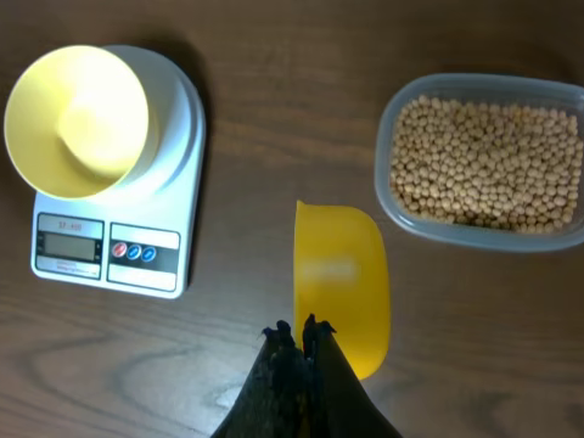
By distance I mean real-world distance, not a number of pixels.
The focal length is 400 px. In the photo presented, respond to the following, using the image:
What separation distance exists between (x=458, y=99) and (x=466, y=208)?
82 millimetres

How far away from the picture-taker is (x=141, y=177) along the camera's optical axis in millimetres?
337

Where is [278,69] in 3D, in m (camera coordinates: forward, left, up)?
(0.369, 0.013, 0.140)

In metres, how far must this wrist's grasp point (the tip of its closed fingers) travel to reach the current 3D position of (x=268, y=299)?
0.27

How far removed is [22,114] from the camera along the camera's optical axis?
1.018 ft

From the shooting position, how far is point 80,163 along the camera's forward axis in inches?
13.45

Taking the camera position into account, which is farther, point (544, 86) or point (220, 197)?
point (220, 197)

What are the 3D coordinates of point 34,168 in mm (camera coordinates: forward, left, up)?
(309, 205, 40)

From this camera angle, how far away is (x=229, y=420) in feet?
0.20

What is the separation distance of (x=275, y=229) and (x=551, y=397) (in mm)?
276

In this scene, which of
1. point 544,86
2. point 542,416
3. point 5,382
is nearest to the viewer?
point 544,86

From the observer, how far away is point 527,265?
34.1 cm

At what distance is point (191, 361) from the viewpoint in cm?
36.6

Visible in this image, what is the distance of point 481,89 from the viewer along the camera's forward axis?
0.937 feet

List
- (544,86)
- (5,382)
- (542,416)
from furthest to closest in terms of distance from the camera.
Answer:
(5,382) → (542,416) → (544,86)

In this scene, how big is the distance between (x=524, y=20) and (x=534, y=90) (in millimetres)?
119

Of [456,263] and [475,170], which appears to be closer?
[475,170]

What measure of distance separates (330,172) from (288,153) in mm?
42

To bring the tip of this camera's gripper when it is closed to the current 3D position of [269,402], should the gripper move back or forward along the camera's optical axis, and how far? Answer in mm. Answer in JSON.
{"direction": "back", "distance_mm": 29}

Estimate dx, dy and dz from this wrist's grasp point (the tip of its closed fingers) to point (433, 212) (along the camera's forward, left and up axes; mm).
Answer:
(202, -107, 39)

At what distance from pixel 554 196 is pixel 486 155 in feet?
0.20

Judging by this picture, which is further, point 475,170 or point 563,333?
point 563,333

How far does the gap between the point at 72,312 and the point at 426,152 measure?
0.35 metres

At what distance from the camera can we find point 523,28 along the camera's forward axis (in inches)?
13.78

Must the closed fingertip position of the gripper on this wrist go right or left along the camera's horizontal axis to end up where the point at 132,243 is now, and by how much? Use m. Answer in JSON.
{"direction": "left", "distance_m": 0.144}

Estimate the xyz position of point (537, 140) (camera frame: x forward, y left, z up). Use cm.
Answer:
(29.6, -18.4, 5.9)

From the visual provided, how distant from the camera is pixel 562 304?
13.28 inches
